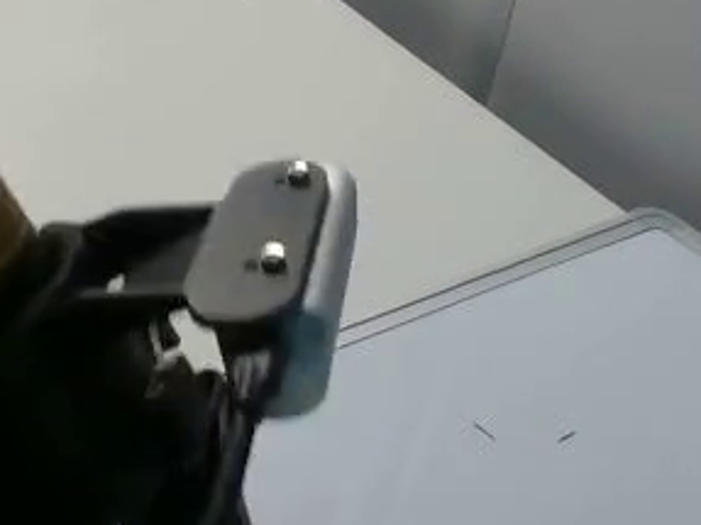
Quick sanity check: the point at (94, 186) more than 100 centimetres out from the camera? True or false?
Answer:
false
Would you say the point at (238, 291) sits under 14 centimetres away from the camera? True or false?
Answer:
false
What's the distance from my viewpoint to the point at (247, 242), in cm? Roughly is fine. Spell it out.
Answer:
thirty-five centimetres
Tell me how far into the scene the point at (560, 103) sits, measured from the camera. Report lengths in cm. Roughly is fine. Spell it out.
Answer:
one hundred one centimetres
What's the distance from my viewpoint to the point at (501, 167), in cm? Roughly is fine. Spell it out.
Answer:
ninety-four centimetres
